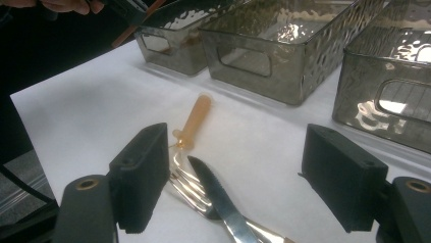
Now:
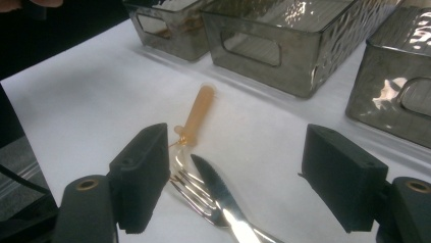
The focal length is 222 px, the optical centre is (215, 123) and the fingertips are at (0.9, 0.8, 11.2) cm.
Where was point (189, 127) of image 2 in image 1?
[186, 131]
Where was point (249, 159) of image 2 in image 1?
[242, 160]
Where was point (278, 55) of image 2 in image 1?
[269, 66]
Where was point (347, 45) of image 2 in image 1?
[333, 58]
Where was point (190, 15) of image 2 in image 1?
[190, 34]
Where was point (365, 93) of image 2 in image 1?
[347, 98]
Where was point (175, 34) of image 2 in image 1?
[176, 50]
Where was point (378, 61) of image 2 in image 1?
[355, 67]
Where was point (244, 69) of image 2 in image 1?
[239, 81]
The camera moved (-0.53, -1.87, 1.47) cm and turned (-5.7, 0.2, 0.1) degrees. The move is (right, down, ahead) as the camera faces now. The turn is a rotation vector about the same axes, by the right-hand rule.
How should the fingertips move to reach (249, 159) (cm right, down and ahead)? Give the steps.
Match in image 1: (242, 160)
Lens distortion: small
Without the rotation = (242, 160) rotated by (5.7, -0.2, -0.1) degrees = (241, 138)
Shift in y = 138 − 159 = -21 px
Pixels from centre = 138 − 123 = 15 px
Depth = (focal length × move down − pixels from centre × move ahead) ÷ shift = (222 × (-1.87) − 15 × 1.47) ÷ (-21) = (-415.14 − 22.05) ÷ (-21) = -437.19 ÷ (-21) = 20.8 cm
Right of the camera = (x − centre x) × depth ÷ focal length = (249 − 215) × 20.8 ÷ 222 = 3.2 cm
Down from the camera = (y − centre y) × depth ÷ focal length = (159 − 123) × 20.8 ÷ 222 = 3.4 cm
Offset = (right, down, depth) − fingertips = (3.2, 3.4, 20.8) − (0.9, 0.8, 11.2) = (2.3, 2.6, 9.6) cm
If I closed now, would that point be between the fingertips? no
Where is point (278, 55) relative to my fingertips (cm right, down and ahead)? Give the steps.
Match in image 1: (269, 66)
Lens distortion: small
Without the rotation = (269, 66) rotated by (5.7, -0.2, -0.1) degrees = (270, 42)
Shift in y = 42 − 55 = -13 px
Pixels from centre = 42 − 123 = -81 px
Depth = (focal length × move down − pixels from centre × move ahead) ÷ shift = (222 × (-1.87) − (-81) × 1.47) ÷ (-13) = (-415.14 − (-119.07)) ÷ (-13) = -296.07 ÷ (-13) = 22.8 cm
Right of the camera = (x − centre x) × depth ÷ focal length = (278 − 215) × 22.8 ÷ 222 = 6.5 cm
Down from the camera = (y − centre y) × depth ÷ focal length = (55 − 123) × 22.8 ÷ 222 = -7.0 cm
Offset = (right, down, depth) − fingertips = (6.5, -7.0, 22.8) − (0.9, 0.8, 11.2) = (5.6, -7.8, 11.6) cm
If I closed now, would that point be between the fingertips? no
